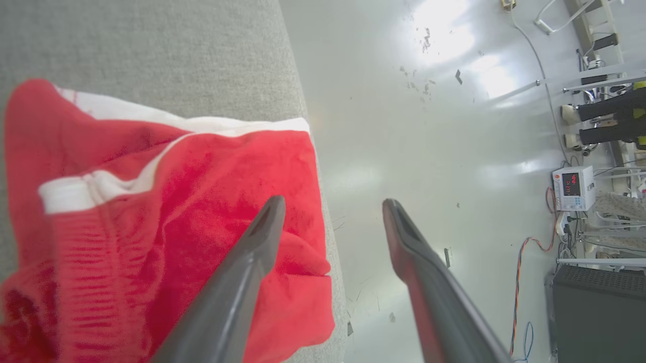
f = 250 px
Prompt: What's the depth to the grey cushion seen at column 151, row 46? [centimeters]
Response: Around 14.2 centimeters

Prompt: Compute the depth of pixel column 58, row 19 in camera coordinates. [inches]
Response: Around 4.7 inches

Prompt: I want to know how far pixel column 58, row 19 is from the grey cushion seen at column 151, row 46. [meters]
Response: Around 0.044 meters

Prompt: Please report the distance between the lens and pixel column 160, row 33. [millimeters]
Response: Around 148 millimeters

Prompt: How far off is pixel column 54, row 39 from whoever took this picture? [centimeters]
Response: Around 11.8 centimeters

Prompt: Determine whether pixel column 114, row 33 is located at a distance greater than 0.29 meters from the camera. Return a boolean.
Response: False

